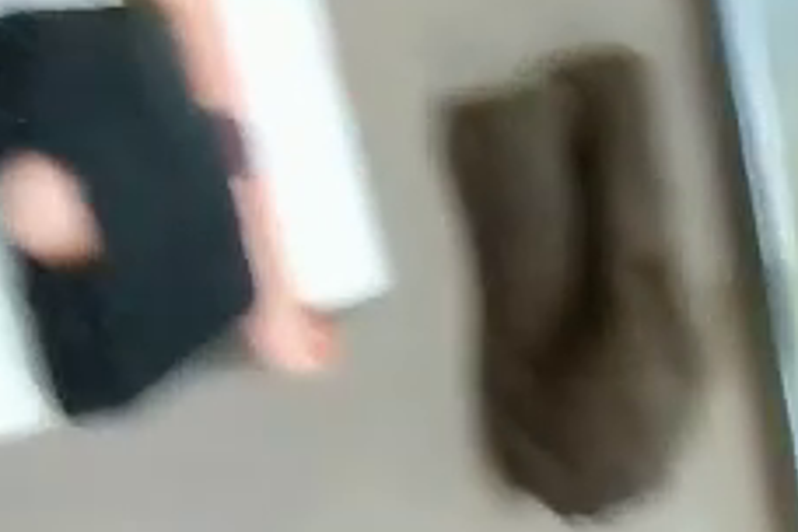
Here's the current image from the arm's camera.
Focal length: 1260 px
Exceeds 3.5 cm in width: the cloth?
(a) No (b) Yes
b
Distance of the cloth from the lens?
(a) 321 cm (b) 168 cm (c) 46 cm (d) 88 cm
c
